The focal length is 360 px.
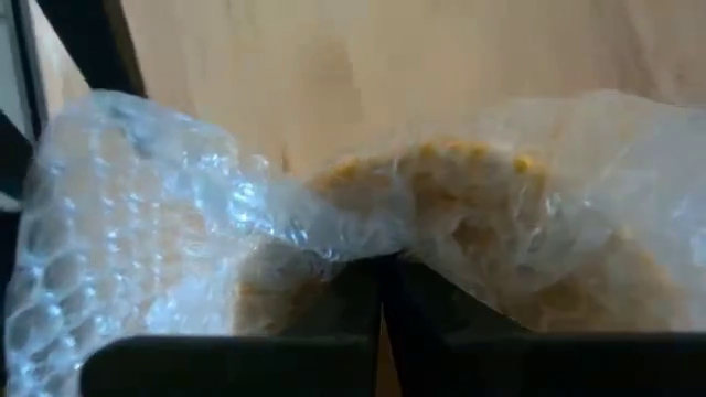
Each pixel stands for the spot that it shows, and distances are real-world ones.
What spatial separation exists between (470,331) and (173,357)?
0.044 meters

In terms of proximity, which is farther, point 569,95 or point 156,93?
point 156,93

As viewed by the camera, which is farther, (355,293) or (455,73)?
(455,73)

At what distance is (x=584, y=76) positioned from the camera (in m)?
0.145

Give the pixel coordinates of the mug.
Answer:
(507, 265)

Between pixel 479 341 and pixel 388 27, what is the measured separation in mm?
147

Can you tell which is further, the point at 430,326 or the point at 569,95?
the point at 569,95

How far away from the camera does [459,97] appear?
0.152 metres

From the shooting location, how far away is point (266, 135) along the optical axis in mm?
165

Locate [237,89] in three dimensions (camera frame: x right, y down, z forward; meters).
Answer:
(-0.055, -0.052, 0.169)

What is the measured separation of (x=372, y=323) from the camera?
6.2 cm

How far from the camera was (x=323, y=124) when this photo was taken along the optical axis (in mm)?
161

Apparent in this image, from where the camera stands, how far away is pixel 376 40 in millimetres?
160

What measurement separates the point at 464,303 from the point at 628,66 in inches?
5.42

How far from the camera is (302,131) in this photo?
0.533 ft

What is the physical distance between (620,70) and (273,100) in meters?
0.147

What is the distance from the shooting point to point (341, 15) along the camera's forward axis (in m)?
0.163

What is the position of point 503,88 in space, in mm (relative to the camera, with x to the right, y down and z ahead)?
(63, -47, 150)
